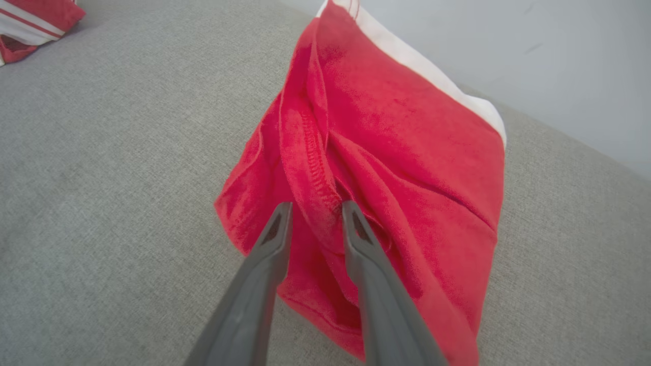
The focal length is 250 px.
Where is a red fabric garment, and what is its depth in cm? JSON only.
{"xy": [367, 138], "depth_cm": 14.2}
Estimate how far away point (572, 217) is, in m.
0.179
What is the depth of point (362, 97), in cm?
14.4
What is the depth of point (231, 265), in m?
0.152
